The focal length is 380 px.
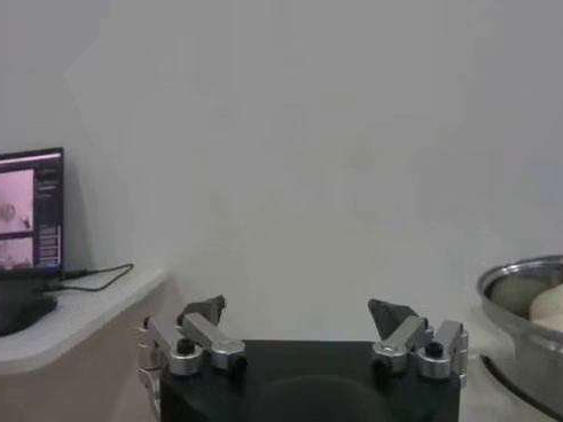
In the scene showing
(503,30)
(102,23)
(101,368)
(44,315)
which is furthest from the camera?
(101,368)

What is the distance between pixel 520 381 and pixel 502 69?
51.4 centimetres

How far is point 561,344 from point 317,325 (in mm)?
462

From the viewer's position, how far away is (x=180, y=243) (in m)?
0.732

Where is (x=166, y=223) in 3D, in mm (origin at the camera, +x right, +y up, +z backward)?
(-222, -23, -732)

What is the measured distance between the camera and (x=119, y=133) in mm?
730

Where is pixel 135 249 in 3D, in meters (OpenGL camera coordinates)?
(-0.287, -0.076, -0.745)

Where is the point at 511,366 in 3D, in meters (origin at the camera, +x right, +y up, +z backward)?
(0.212, -0.143, -0.341)

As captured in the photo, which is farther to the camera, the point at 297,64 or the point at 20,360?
the point at 297,64

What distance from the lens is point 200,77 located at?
69.9 cm

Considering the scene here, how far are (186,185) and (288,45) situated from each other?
0.316 m

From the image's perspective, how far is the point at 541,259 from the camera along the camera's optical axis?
0.476 meters

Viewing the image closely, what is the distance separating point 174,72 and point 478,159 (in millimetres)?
569

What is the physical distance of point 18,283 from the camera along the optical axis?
686 millimetres

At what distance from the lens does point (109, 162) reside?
738mm

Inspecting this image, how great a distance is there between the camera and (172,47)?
70.0cm

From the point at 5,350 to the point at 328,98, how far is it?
0.587 m

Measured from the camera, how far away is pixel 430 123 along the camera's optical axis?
2.137 ft

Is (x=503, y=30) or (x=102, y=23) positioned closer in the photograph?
(x=503, y=30)

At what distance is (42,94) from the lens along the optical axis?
0.746 m

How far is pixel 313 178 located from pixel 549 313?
0.404 meters

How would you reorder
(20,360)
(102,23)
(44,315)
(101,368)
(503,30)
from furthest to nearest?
(101,368) → (102,23) → (503,30) → (44,315) → (20,360)

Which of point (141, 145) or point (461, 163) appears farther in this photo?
point (141, 145)
